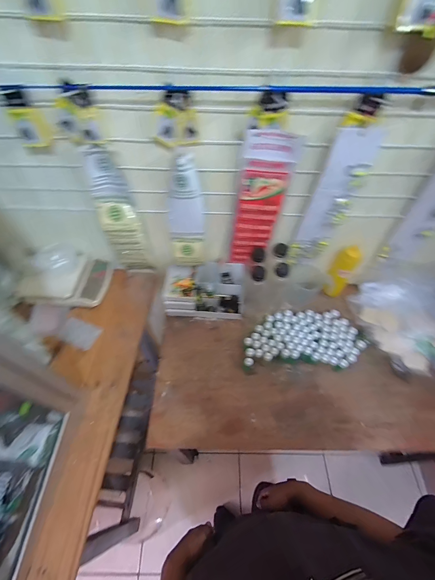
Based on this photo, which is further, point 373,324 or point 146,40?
point 373,324

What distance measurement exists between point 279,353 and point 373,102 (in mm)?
570

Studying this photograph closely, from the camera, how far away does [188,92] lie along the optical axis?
0.46 meters

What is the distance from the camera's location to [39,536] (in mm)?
471

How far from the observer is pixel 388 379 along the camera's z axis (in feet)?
2.40

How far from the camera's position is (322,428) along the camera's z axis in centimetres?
64.9

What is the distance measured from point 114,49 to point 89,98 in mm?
88

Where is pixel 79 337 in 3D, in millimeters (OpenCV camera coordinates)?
(-350, 122, 682)

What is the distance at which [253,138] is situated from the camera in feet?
1.71

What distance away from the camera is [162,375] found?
0.72m

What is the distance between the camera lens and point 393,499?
1.12 metres

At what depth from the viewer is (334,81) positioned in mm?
461

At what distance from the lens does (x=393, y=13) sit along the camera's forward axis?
0.39 metres

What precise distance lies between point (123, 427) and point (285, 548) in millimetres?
899

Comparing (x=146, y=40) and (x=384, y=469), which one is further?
(x=384, y=469)

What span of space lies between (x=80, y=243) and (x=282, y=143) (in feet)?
2.24

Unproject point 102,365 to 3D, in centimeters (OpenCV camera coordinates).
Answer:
(-27.9, 18.3, 65.1)

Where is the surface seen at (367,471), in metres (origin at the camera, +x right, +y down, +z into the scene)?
(0.655, 0.795, 1.173)

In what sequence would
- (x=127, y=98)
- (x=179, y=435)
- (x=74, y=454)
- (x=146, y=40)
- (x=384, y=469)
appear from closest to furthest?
(x=146, y=40) → (x=127, y=98) → (x=74, y=454) → (x=179, y=435) → (x=384, y=469)

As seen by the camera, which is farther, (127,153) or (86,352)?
(86,352)

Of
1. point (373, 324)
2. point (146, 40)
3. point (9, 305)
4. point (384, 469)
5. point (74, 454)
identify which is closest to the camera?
point (146, 40)

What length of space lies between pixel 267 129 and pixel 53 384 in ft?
2.01

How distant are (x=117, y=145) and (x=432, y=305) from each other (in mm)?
957
